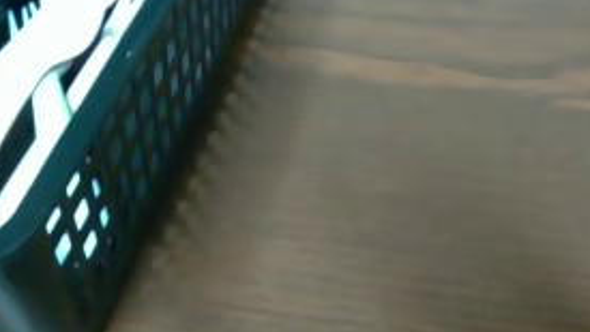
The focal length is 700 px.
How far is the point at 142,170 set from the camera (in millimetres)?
230

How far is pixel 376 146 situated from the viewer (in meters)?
0.285

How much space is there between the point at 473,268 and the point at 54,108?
0.174 meters

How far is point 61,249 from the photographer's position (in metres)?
0.177

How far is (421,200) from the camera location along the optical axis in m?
0.266

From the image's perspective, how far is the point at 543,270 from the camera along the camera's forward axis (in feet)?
0.799

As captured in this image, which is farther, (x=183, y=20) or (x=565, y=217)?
(x=565, y=217)

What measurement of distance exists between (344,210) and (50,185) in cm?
12.7

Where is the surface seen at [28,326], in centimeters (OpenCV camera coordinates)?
(-7.3, 4.4, 18.5)

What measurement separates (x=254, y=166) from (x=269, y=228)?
0.032 m

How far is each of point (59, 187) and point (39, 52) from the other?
0.160 m

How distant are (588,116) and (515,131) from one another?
3.3 centimetres

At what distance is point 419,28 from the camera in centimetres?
33.6

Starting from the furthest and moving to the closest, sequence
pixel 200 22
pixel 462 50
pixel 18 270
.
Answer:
pixel 462 50, pixel 200 22, pixel 18 270

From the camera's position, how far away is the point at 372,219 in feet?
0.852

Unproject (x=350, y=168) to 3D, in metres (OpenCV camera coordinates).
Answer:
(0.022, 0.001, 0.277)

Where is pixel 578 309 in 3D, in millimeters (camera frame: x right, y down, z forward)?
(96, 49, 233)

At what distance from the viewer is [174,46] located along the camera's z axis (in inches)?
9.11

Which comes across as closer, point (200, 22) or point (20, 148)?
point (200, 22)

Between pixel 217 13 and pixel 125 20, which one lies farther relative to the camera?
pixel 125 20

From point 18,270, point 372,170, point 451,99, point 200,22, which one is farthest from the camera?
point 451,99

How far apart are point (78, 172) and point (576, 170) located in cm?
19.3

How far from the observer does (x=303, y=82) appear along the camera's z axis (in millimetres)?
311
